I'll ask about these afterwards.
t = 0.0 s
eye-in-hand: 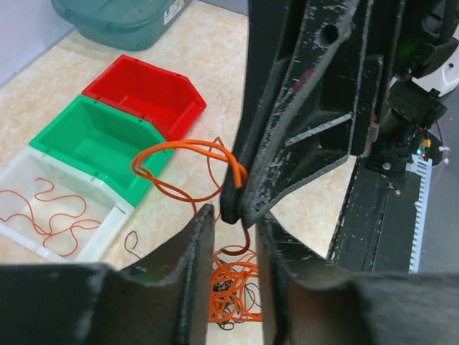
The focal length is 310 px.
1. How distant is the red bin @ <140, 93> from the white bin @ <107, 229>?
about 299 mm
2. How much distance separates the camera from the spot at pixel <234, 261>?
about 469 mm
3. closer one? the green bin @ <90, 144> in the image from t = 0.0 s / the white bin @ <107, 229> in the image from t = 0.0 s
the white bin
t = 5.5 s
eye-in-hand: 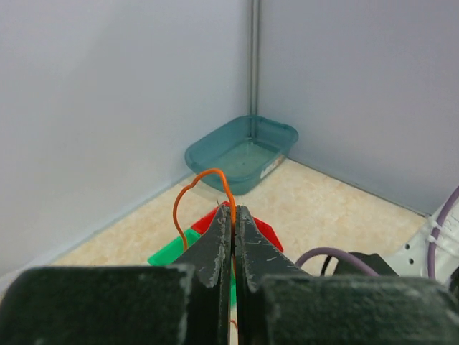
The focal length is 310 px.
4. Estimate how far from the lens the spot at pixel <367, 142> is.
about 904 mm
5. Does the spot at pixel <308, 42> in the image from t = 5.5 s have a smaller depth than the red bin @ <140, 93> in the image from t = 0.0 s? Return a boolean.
false
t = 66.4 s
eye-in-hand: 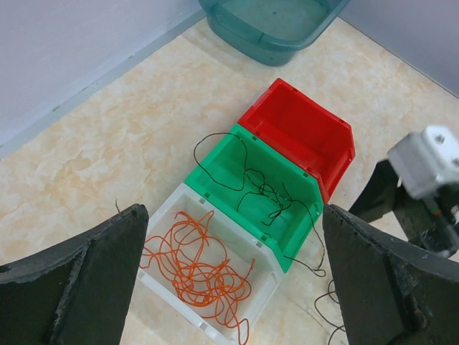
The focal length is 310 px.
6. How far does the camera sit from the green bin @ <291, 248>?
about 424 mm
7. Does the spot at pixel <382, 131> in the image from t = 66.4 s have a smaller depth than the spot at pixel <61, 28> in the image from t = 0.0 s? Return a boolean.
true
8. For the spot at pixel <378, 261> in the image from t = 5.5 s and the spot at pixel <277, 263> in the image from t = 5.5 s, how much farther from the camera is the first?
about 275 mm
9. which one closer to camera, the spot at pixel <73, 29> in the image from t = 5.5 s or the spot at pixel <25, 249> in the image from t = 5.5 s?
the spot at pixel <73, 29> in the image from t = 5.5 s
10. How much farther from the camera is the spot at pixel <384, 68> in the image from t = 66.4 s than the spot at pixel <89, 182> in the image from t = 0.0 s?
232 mm
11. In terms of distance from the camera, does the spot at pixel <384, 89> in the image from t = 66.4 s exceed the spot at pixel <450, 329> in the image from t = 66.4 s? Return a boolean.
true
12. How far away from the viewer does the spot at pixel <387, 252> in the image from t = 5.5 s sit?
about 727 mm
